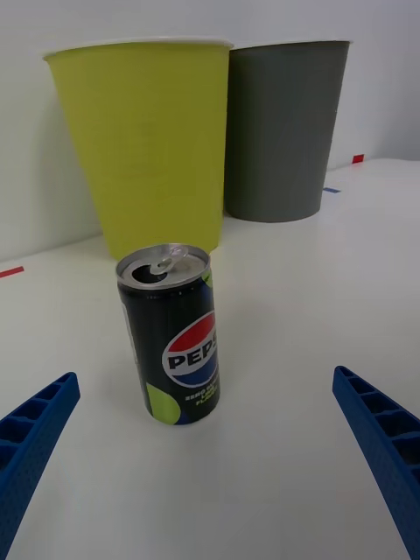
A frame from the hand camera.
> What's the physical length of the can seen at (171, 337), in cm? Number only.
11.3
